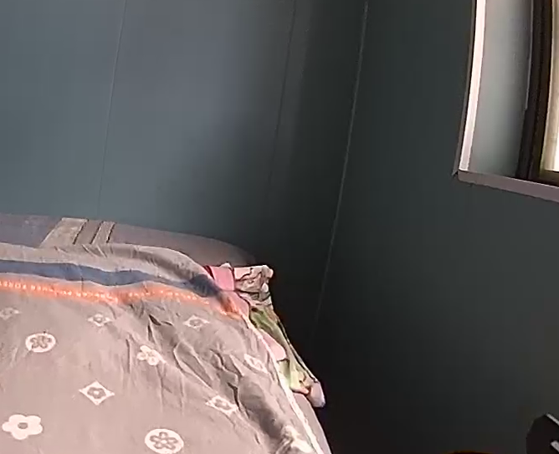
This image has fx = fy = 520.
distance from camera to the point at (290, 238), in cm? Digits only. 193.5
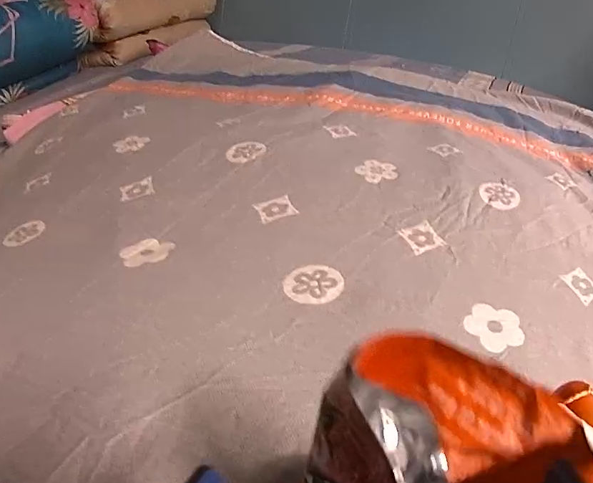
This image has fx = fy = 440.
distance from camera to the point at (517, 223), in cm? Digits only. 38.5
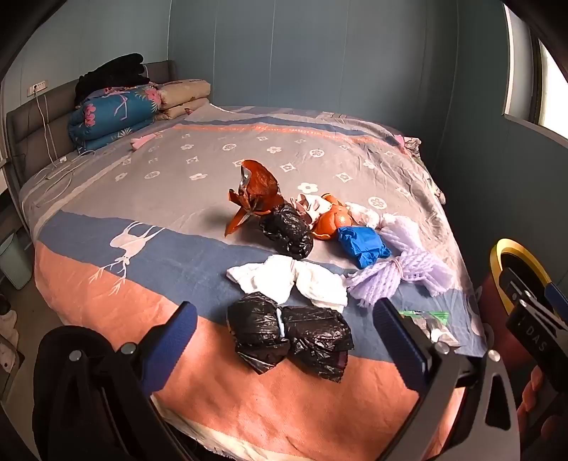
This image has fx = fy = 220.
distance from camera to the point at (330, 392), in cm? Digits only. 16.7
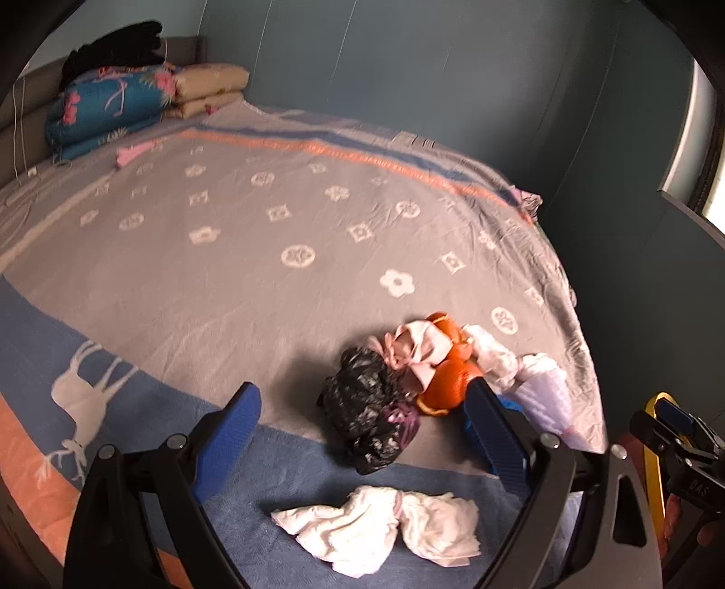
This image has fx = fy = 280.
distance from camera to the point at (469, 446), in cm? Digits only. 21.5
